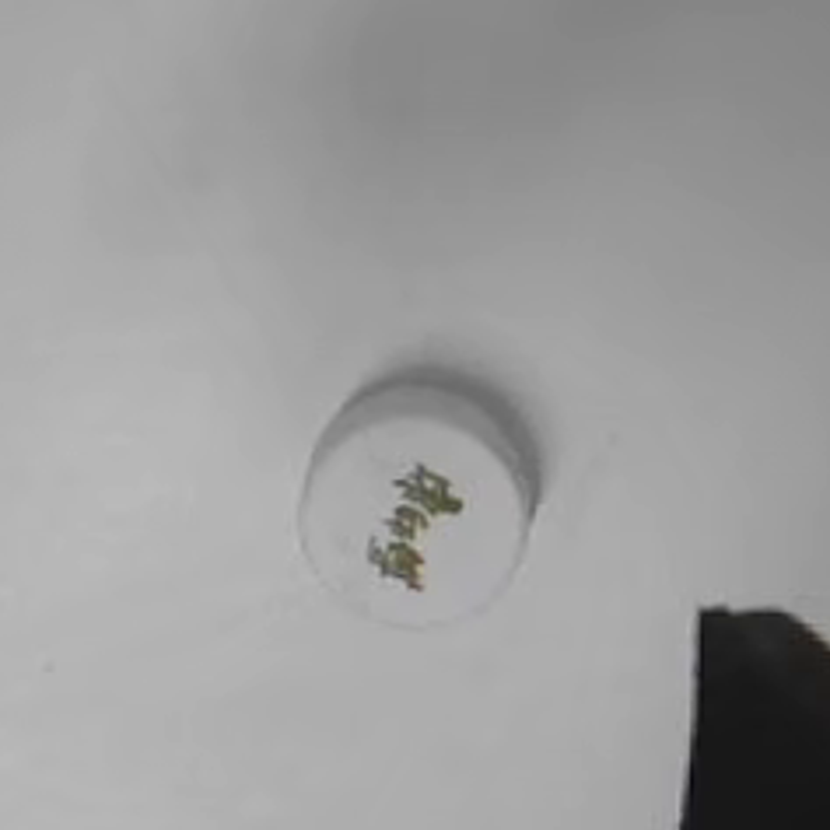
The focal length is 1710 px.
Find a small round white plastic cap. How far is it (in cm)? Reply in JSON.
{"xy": [418, 492], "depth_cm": 19.1}
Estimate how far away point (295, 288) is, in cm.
20.0
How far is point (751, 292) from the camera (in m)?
0.191
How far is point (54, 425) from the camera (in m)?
0.209
